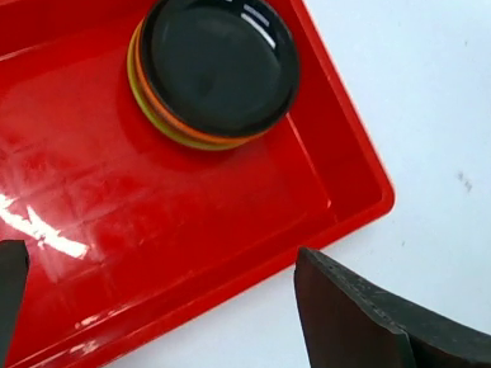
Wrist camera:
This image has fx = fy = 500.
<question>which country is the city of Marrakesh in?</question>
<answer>Morocco</answer>
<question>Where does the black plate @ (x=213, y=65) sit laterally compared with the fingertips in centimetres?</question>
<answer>3.5 cm right</answer>
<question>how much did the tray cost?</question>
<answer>I can't tell the price of the tray from a photo.</answer>
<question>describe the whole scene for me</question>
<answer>A red tray with raised edges sits on a white surface, with a stack of round dishes inside it near the top. The top dish is black, with orange and yellow rims showing beneath it. Dark gripper parts show at the left edge and the lower right.</answer>
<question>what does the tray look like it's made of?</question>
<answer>It looks like shiny, smooth plastic.</answer>
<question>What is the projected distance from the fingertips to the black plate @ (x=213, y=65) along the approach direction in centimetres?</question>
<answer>28.7 cm</answer>
